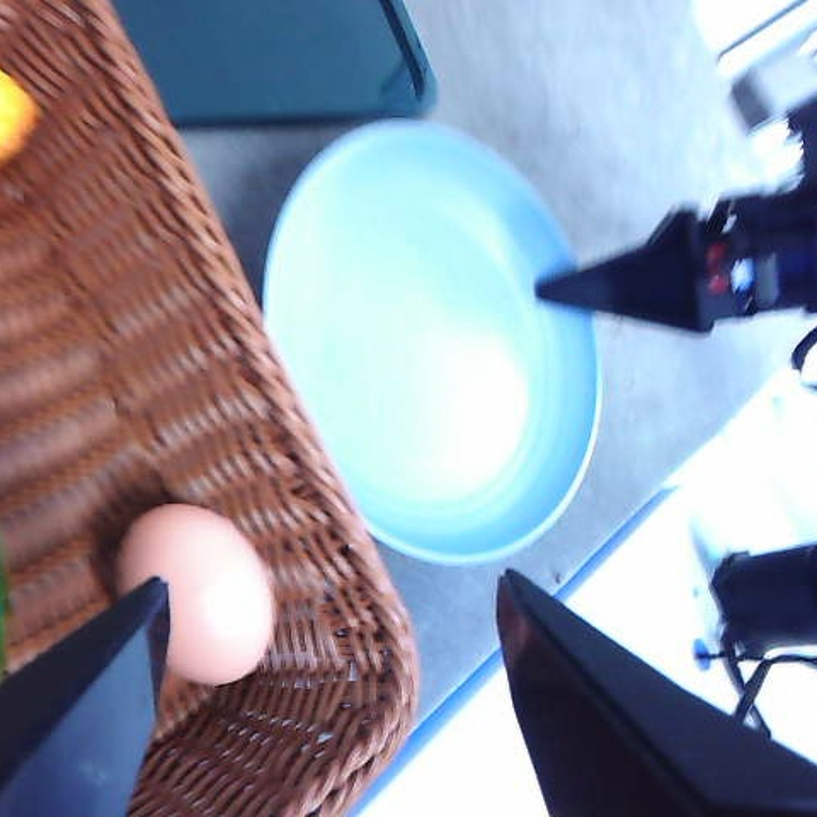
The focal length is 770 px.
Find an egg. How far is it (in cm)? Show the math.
Pixel: (189, 545)
Edges: (150, 510), (250, 671)
Apparent span = sqrt((250 - 150)**2 + (671 - 510)**2) = 190 px
Actual span ~ 5.9 cm
Distance = focal length * actual span / apparent span = 770 * 5.9 / 190 = 23.9 cm
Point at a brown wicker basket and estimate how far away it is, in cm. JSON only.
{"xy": [68, 290], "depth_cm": 27.7}
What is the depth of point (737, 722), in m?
0.081
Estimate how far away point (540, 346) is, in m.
0.449
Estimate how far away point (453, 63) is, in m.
0.510
